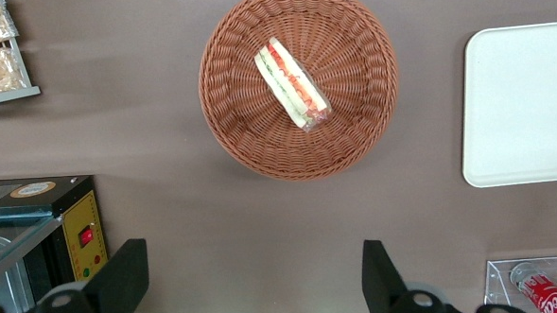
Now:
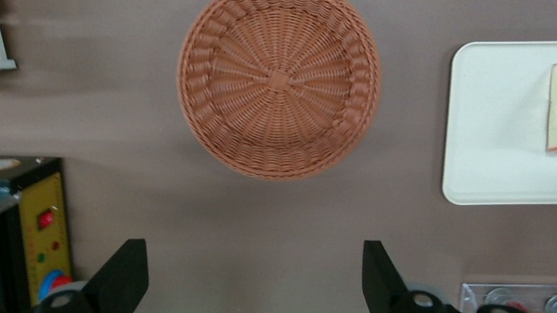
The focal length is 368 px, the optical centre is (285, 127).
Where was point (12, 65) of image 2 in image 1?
[37, 91]
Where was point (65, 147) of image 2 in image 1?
[95, 165]
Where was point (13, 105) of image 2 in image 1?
[41, 129]
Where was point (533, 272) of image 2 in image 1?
[555, 245]
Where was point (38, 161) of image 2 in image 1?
[72, 181]
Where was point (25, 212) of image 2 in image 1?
[68, 232]
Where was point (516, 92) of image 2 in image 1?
[530, 74]
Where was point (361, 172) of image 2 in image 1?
[383, 164]
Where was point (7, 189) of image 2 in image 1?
[50, 213]
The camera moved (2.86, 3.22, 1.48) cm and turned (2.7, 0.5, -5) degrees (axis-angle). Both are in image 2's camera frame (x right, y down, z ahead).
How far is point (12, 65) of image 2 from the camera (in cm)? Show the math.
Match in image 1: (37, 91)
Lens distortion: small
Corrected for the turn = (37, 91) rotated by (-2.7, -0.5, 5) degrees = (37, 87)
Shift in x = 37 - 12 = 25 px
Pixels from centre = 37 - 285 = -248 px
Depth = (focal length × move right - pixels from centre × move ahead) / shift = (368 × 2.86 - (-248) × 1.48) / 25 = (1052.48 - (-367.04)) / 25 = 1419.52 / 25 = 56.8 cm
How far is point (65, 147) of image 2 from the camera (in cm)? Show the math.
Match in image 1: (95, 165)
Lens distortion: small
Corrected for the turn = (95, 165) rotated by (-2.7, -0.5, 5) degrees = (87, 166)
Shift in x = 87 - 65 = 22 px
Pixels from centre = 87 - 285 = -198 px
Depth = (focal length × move right - pixels from centre × move ahead) / shift = (368 × 2.86 - (-198) × 1.48) / 22 = (1052.48 - (-293.04)) / 22 = 1345.52 / 22 = 61.2 cm
